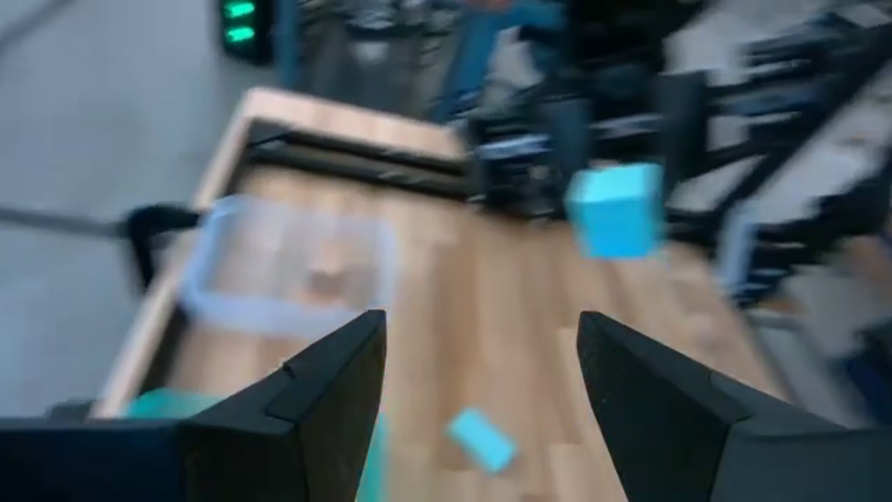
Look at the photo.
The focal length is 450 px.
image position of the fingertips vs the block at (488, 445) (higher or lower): higher
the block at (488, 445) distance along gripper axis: 10 inches
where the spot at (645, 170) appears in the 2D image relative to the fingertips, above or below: above
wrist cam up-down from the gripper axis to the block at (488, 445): 10 inches down
